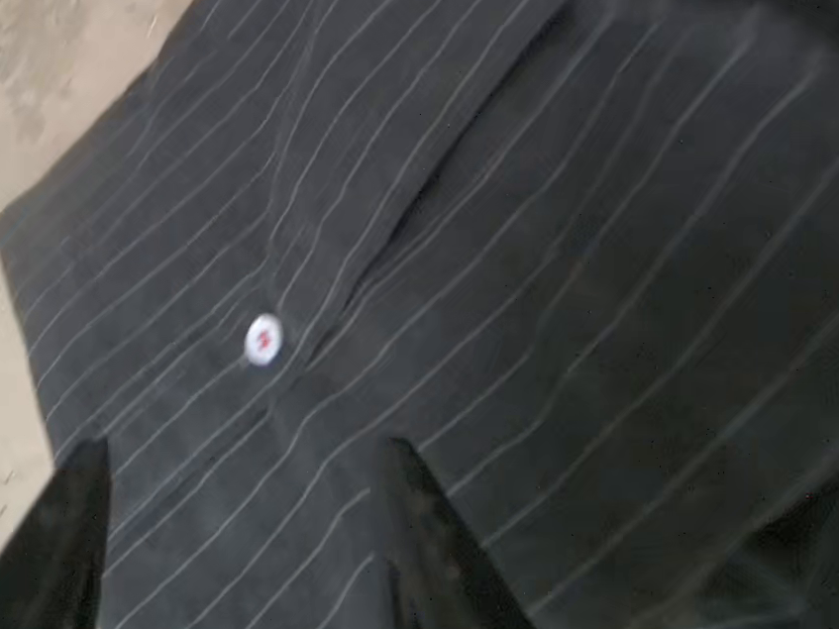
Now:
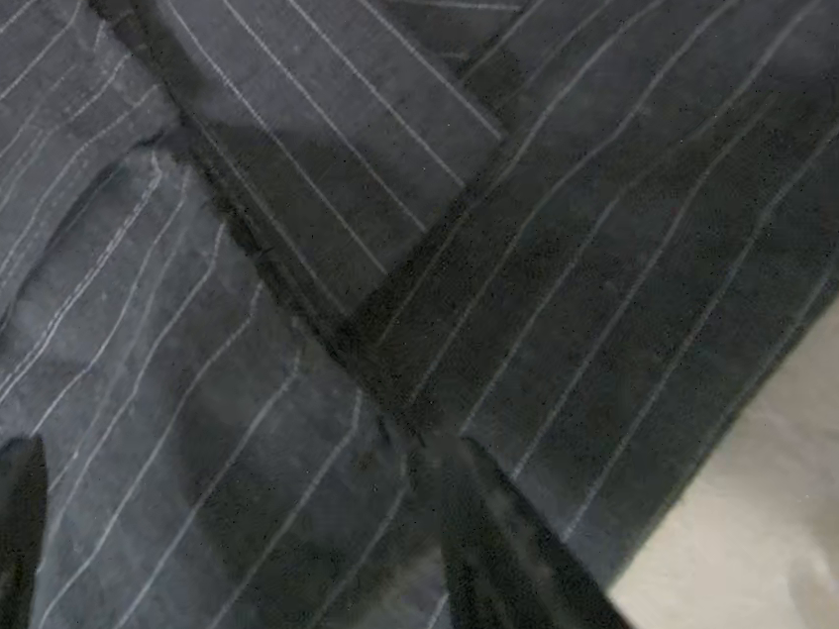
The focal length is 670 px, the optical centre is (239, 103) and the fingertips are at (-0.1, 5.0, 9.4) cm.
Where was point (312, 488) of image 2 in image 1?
out of view
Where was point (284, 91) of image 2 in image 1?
out of view
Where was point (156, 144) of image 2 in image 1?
out of view
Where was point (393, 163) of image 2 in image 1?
out of view
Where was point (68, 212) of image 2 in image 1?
[523, 49]
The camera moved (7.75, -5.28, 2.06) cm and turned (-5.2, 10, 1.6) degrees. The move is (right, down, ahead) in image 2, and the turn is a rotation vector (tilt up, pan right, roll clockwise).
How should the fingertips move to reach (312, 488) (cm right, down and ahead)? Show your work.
Match in image 1: out of view, so can't triangulate
Estimated depth ~ 10.2 cm
Right of the camera ~ 1.1 cm
Down from the camera ~ 5.5 cm
Offset = (right, down, depth) - fingertips = (1.1, 5.5, 10.2) - (-0.1, 5.0, 9.4) = (1.2, 0.5, 0.8) cm
Between the fingers? yes
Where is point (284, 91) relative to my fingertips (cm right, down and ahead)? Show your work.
Match in image 1: out of view, so can't triangulate
Estimated depth ~ 15.3 cm
Right of the camera = (x - centre x) * depth / focal length = (284 - 239) * 15.3 / 670 = 1.0 cm
Down from the camera = (y - centre y) * depth / focal length = (91 - 103) * 15.3 / 670 = -0.3 cm
Offset = (right, down, depth) - fingertips = (1.0, -0.3, 15.3) - (-0.1, 5.0, 9.4) = (1.1, -5.3, 5.9) cm
Between the fingers? no
